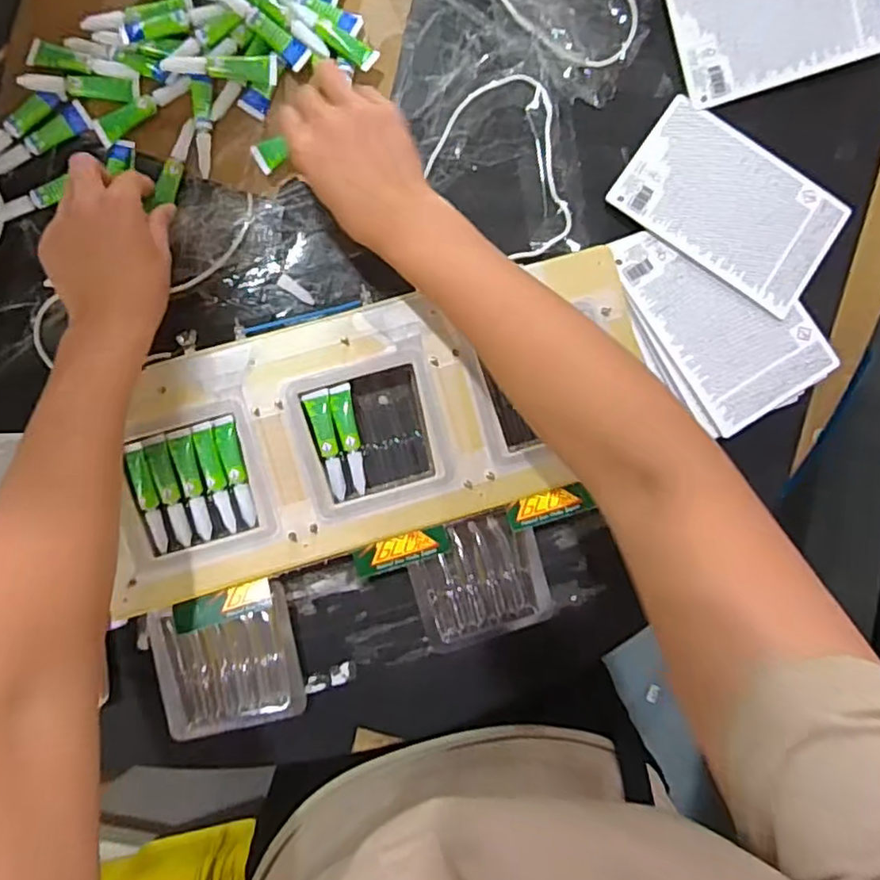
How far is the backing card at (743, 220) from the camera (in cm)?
50.0
